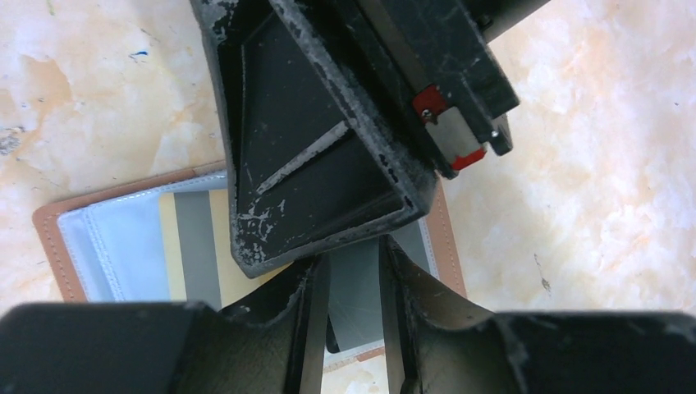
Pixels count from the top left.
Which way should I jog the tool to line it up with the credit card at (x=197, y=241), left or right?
left
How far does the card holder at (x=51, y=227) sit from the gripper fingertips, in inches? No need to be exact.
roughly 5 inches
